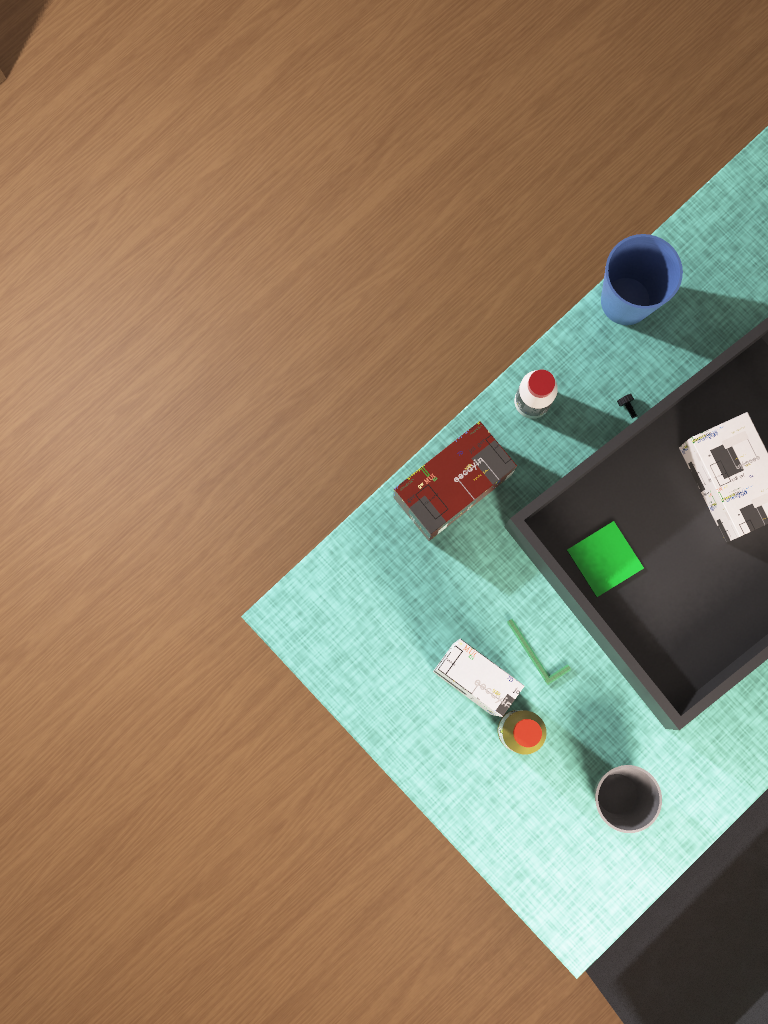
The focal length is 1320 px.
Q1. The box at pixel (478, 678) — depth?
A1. 1.39 m

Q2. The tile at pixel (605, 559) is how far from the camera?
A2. 1.56 m

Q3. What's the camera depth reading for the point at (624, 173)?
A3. 2.54 m

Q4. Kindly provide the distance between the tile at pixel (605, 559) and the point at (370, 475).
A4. 0.95 m

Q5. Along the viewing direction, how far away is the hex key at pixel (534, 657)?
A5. 1.54 m

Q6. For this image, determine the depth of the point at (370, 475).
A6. 2.46 m

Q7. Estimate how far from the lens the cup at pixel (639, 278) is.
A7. 1.60 m

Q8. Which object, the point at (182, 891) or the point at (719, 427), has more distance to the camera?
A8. the point at (182, 891)

